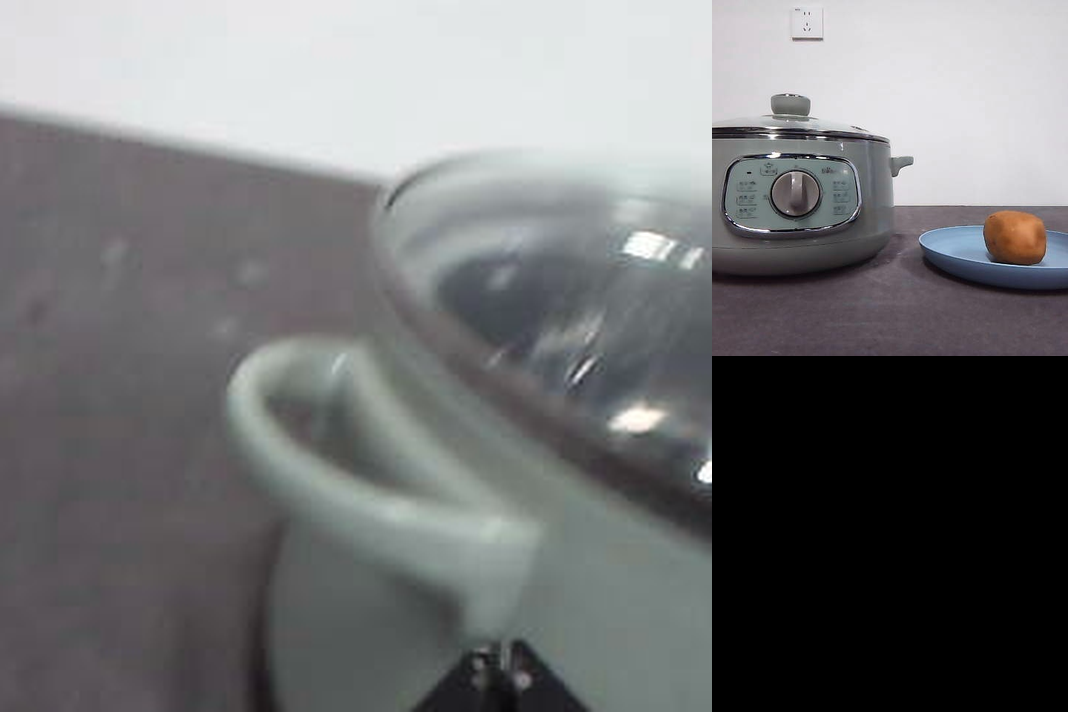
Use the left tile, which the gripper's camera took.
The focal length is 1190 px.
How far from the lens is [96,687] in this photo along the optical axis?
1.079 ft

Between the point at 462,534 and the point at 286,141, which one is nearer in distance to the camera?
the point at 462,534

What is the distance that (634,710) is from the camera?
0.676 feet

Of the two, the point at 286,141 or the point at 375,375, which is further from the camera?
the point at 286,141

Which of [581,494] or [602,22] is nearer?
[581,494]

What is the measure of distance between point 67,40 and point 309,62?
0.460 ft

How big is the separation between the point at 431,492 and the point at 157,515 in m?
0.203

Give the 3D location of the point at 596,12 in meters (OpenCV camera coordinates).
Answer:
(0.152, -0.216, 0.759)

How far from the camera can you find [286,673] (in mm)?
298

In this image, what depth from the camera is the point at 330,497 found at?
0.700 ft

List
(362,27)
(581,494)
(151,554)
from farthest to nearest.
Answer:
(362,27) > (151,554) > (581,494)

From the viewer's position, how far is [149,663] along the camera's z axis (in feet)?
1.119

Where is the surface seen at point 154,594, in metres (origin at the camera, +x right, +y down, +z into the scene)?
(-0.061, 0.072, 0.368)

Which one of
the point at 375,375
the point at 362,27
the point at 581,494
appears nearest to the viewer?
the point at 581,494

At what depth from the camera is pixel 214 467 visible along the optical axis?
1.438 feet

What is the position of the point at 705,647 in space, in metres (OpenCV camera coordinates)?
(0.059, 0.049, 0.195)

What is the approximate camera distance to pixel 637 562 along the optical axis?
19.9cm

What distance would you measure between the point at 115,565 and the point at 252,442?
0.172 meters

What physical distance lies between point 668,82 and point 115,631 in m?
0.576

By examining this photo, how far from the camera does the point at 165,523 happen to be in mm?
402

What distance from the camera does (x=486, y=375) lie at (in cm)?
22.2

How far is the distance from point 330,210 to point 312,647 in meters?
0.463

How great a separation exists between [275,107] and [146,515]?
42.3 cm
